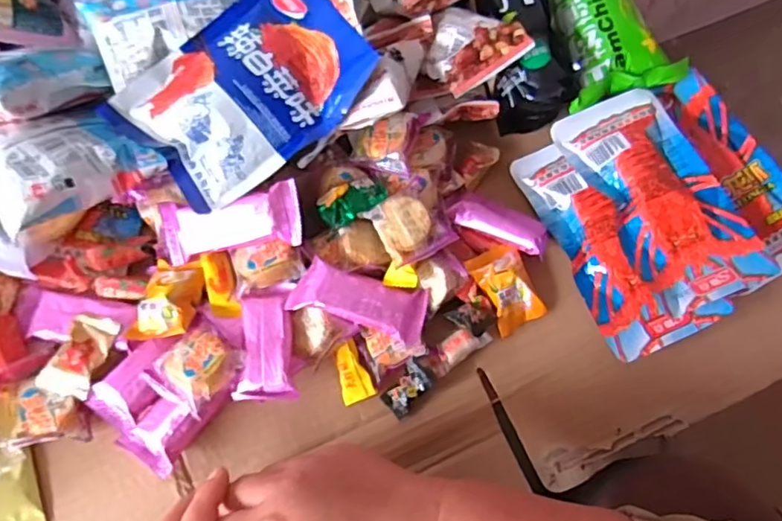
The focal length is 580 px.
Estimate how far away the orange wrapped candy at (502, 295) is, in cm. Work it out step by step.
Edges: (487, 249), (525, 325)
Actual span ≈ 6.7 cm
Span in pixels = √((525 − 487)² + (325 − 249)²) = 85 px
Distance = focal length × actual span / span in pixels = 580 × 6.7 / 85 = 45.7 cm
